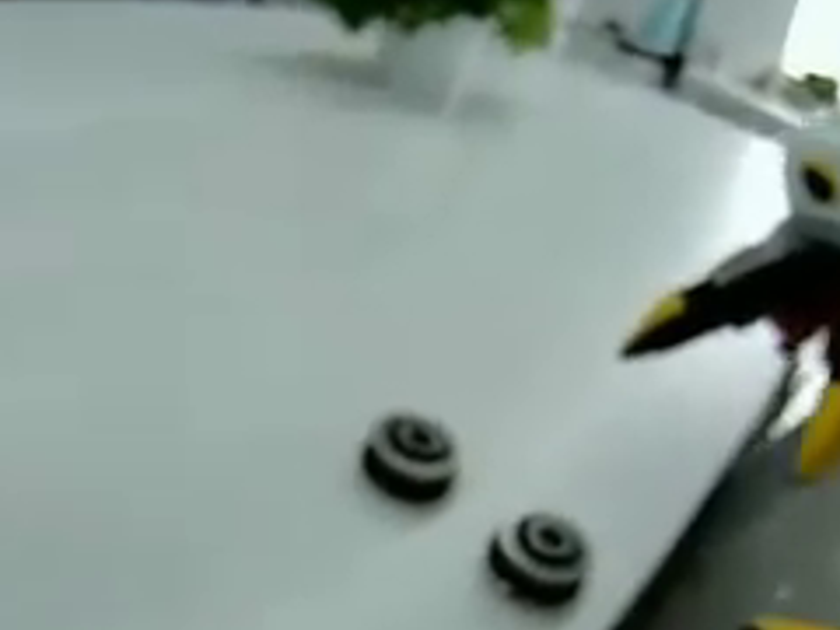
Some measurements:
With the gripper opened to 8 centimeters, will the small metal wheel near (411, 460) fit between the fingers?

Yes

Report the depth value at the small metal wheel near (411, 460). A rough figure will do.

Roughly 0.30 meters

